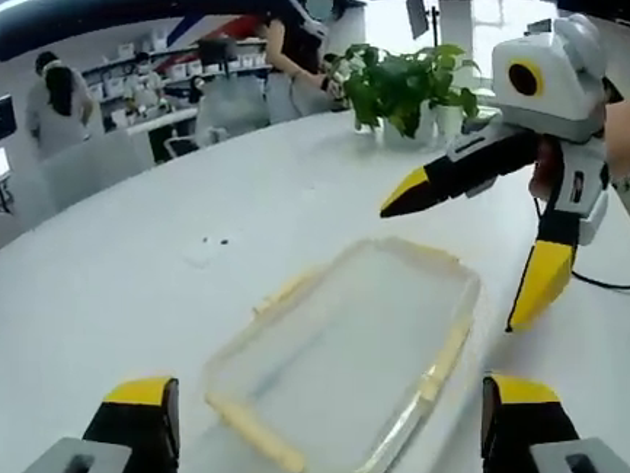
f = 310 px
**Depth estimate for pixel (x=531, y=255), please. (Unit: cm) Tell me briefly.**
12.4 cm.

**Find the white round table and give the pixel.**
(x=105, y=307)

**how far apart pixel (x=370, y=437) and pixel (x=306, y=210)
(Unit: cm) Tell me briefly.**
About 34.7 cm, straight-line.

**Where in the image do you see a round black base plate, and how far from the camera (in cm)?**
I don't see any round black base plate in this image.

